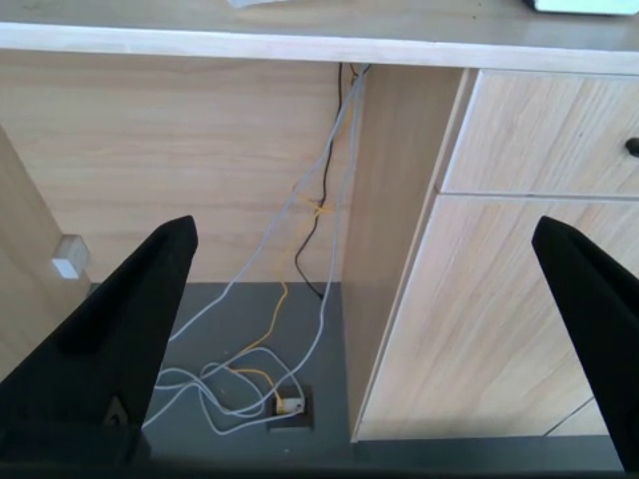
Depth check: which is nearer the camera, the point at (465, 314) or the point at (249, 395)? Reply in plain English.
It looks like the point at (465, 314) is nearer.
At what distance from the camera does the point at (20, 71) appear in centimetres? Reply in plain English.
I'd say 85.9 cm.
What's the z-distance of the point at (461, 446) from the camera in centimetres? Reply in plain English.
The depth is 96.9 cm.
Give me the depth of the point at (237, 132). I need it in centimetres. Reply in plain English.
It's about 95.4 cm away.
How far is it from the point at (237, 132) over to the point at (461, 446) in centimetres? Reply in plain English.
About 86.0 cm.
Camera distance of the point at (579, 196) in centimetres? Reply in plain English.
It's about 47.8 cm away.
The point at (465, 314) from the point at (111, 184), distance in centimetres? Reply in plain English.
Best guess: 86.9 cm.
